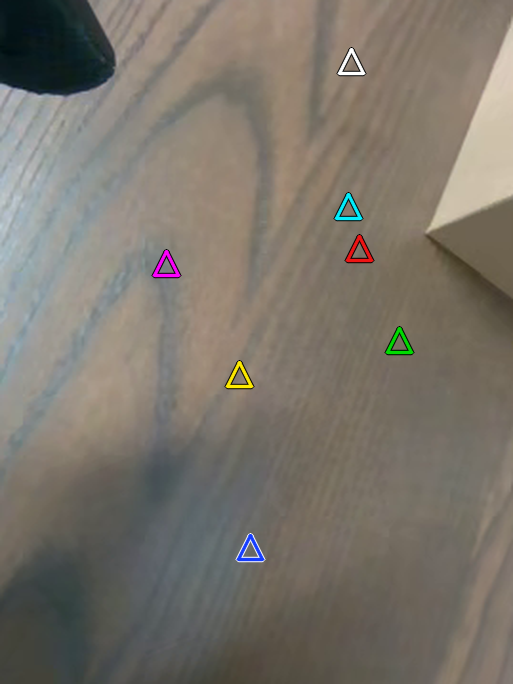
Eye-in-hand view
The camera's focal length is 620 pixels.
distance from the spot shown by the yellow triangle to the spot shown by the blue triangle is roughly 0.082 m
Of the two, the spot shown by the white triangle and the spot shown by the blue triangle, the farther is the spot shown by the white triangle.
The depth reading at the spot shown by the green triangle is 0.329 m.
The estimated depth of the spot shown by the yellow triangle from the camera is 0.291 m.
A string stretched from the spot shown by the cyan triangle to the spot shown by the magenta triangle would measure 0.102 m.
